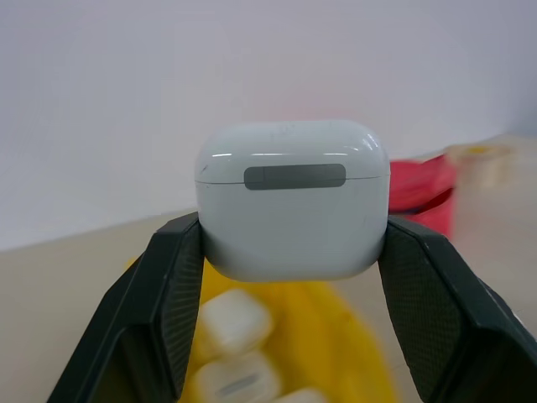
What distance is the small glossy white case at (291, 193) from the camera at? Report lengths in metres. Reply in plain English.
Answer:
Measured from the camera, the small glossy white case at (291, 193) is 0.083 m away.
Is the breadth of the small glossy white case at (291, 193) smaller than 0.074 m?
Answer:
yes
